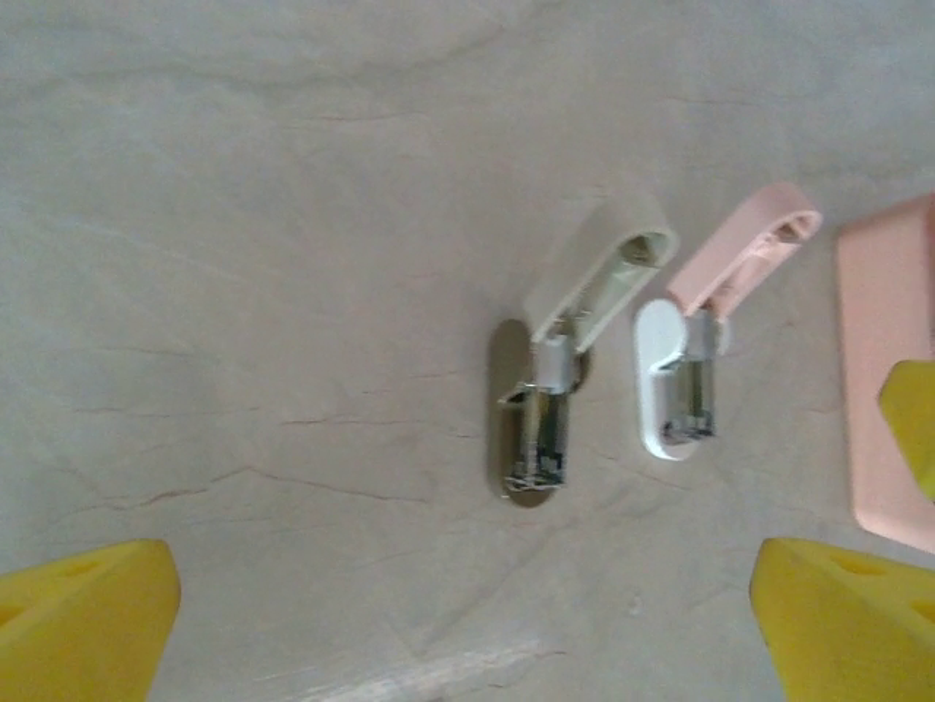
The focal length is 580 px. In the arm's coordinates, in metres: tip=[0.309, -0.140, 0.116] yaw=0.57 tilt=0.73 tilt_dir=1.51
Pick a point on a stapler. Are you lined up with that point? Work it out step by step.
Stapler: pixel (687, 351)
Where the gripper would land if it went straight down: (314, 498)
Gap right in the image ≈ 0.140 m
Gap up in the image ≈ 0.050 m
Image right, in the arm's axes = (cos(yaw), sin(yaw)) = (cos(0.57), sin(0.57)) = (0.842, 0.540)
Image up, in the arm's axes = (-sin(yaw), cos(yaw)) = (-0.540, 0.842)
Move = gap right × image right + gap up × image up = 0.140 × (0.842, 0.540) + 0.050 × (-0.540, 0.842) = (0.091, 0.118) m
Goal = tip + move = (0.309, -0.140) + (0.091, 0.118) = (0.400, -0.022) m
Distance to move = √(0.091² + 0.118²) = 0.149 m
Lined up (within 0.02 m)? 0.149 ≥ 0.02, so no
